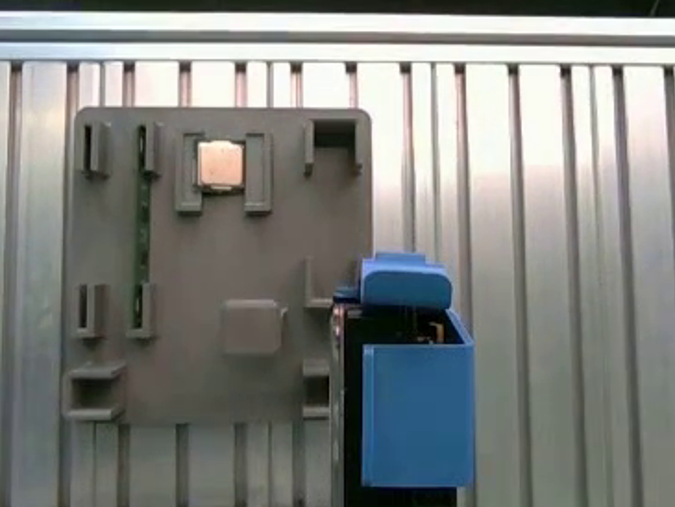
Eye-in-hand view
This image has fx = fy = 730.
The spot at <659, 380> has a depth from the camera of fifty-two centimetres.
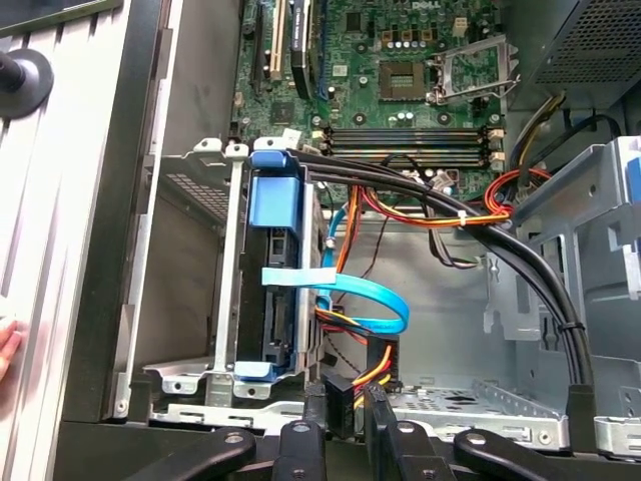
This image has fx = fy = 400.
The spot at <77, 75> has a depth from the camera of forty-three centimetres.
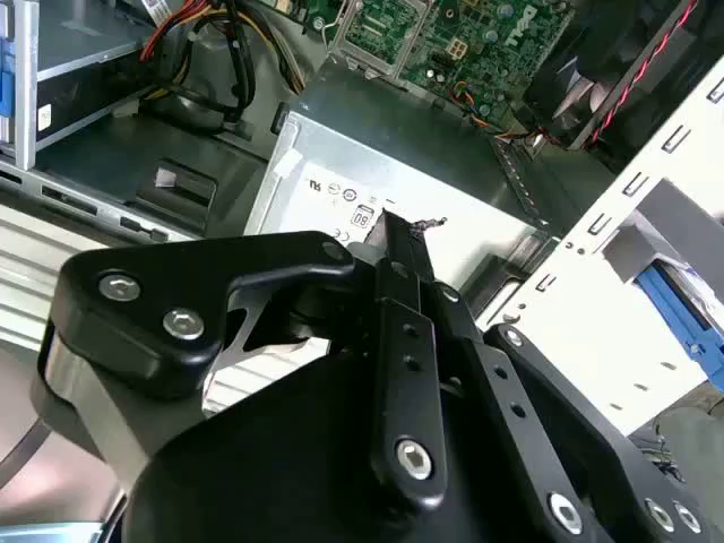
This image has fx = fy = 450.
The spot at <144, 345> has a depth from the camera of seven centimetres.
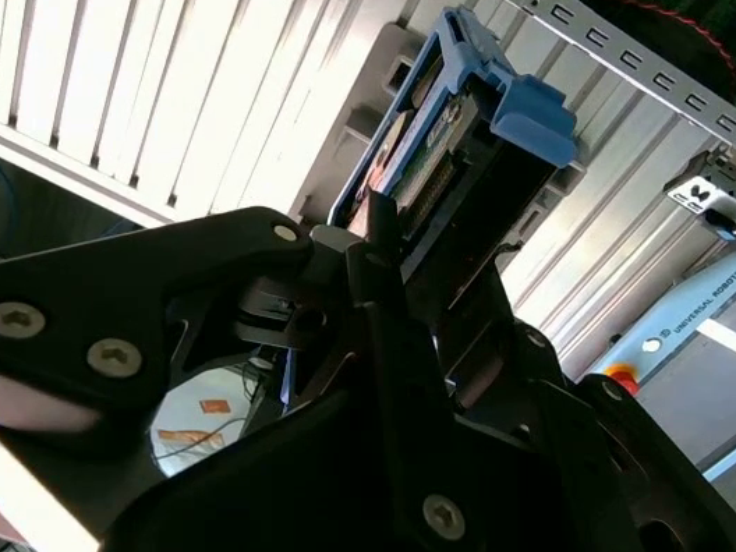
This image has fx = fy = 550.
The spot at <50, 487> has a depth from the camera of six centimetres.
